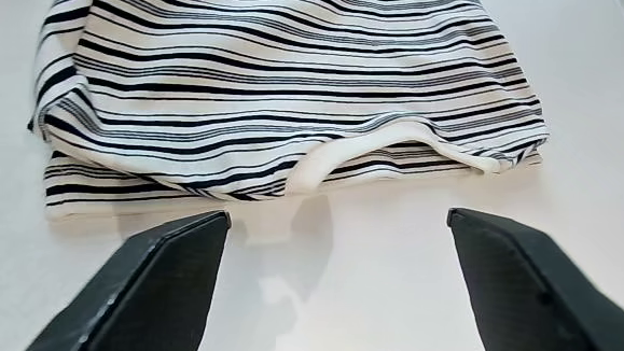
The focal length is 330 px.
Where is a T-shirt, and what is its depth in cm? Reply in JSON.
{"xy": [280, 59], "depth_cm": 20.9}
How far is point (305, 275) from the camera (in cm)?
17.3
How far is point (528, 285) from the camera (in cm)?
6.3
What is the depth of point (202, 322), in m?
0.085
